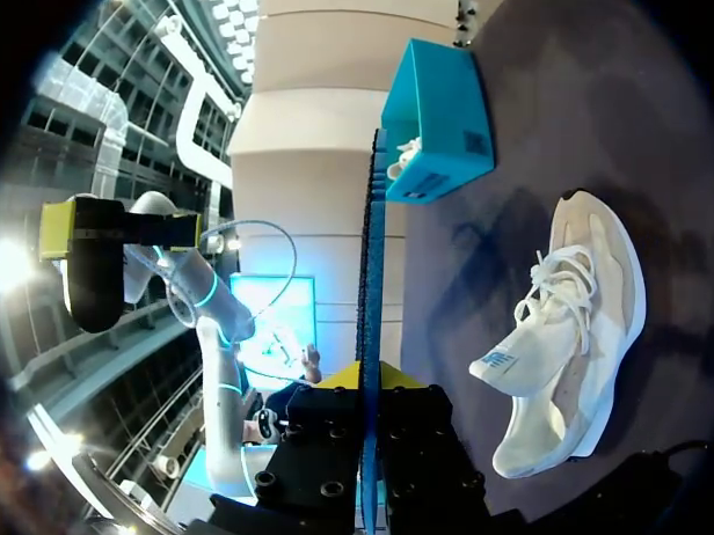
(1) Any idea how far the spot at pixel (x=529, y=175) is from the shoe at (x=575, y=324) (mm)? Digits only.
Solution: 245
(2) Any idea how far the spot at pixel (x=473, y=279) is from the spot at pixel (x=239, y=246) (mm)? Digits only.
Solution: 1946
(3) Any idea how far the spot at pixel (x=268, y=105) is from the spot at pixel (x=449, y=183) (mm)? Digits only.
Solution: 1880
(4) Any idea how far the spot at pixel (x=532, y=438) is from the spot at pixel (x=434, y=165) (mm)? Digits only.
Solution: 420
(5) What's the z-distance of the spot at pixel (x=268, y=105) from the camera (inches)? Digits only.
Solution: 63.3
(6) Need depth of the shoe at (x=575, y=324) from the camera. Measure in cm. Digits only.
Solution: 12.0
